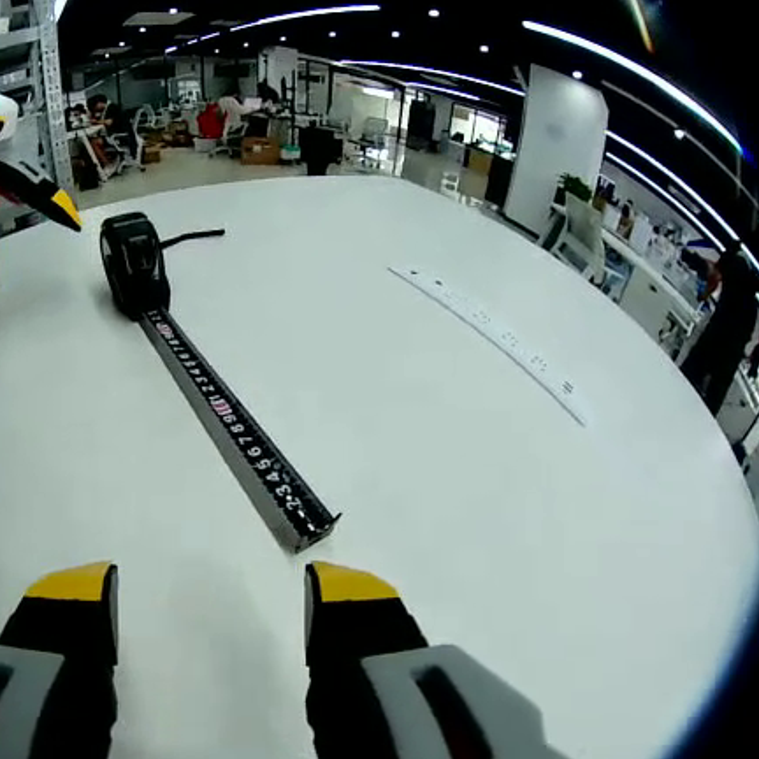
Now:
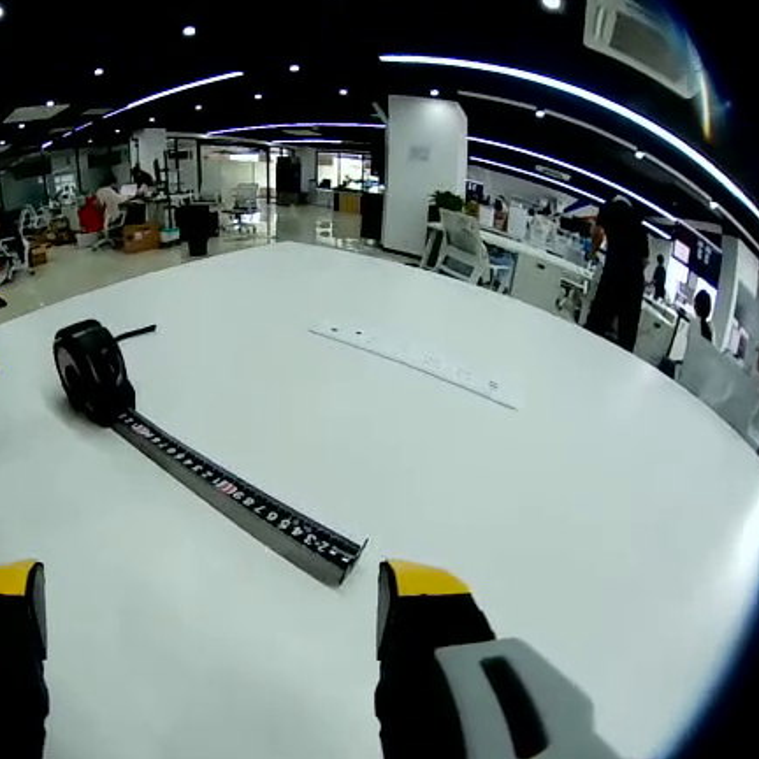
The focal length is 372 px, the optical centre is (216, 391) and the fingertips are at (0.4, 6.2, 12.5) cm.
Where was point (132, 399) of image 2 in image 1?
[167, 298]
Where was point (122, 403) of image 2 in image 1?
[154, 299]
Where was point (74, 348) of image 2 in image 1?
[113, 237]
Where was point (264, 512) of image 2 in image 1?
[248, 444]
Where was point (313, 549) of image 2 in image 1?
[281, 502]
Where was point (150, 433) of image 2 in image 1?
[171, 334]
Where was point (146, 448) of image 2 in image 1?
[162, 349]
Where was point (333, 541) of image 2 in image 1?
[307, 502]
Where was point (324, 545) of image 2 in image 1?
[295, 502]
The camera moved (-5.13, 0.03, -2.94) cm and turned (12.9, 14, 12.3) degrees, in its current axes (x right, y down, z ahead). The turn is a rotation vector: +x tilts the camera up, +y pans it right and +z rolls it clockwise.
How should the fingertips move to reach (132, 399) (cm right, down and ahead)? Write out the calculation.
Same point in image 1: (167, 298)
Lens distortion: small
With the camera's turn undone = (167, 298) rotated by (-12.9, -14, -12.3) degrees = (62, 403)
Disparity in x = 62 - 132 = -70 px
Pixels from centre = 62 - 216 = -154 px
Depth = (focal length * move right - pixels from centre * move ahead) / disparity = (372 * (-5.13) - (-154) * (-2.94)) / (-70) = (-1908.36 - 452.76) / (-70) = -2361.12 / (-70) = 33.7 cm
Right of the camera: about -7.8 cm
Down from the camera: about 0.8 cm
From the fingertips = (right, down, depth) - fingertips = (-7.8, 0.8, 33.7) - (0.4, 6.2, 12.5) = (-8.2, -5.4, 21.2) cm
Is that point where the fingertips would close? no
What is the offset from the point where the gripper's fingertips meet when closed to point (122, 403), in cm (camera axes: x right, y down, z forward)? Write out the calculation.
Same point in image 1: (154, 299)
Lens distortion: small
With the camera's turn undone = (154, 299) rotated by (-12.9, -14, -12.3) degrees = (47, 407)
Disparity in x = 47 - 122 = -75 px
Pixels from centre = 47 - 216 = -169 px
Depth = (focal length * move right - pixels from centre * move ahead) / disparity = (372 * (-5.13) - (-169) * (-2.94)) / (-75) = (-1908.36 - 496.86) / (-75) = -2405.22 / (-75) = 32.1 cm
Right of the camera: about -8.4 cm
Down from the camera: about 1.0 cm
From the fingertips = (right, down, depth) - fingertips = (-8.4, 1.0, 32.1) - (0.4, 6.2, 12.5) = (-8.8, -5.2, 19.6) cm
Is that point where the fingertips would close? no
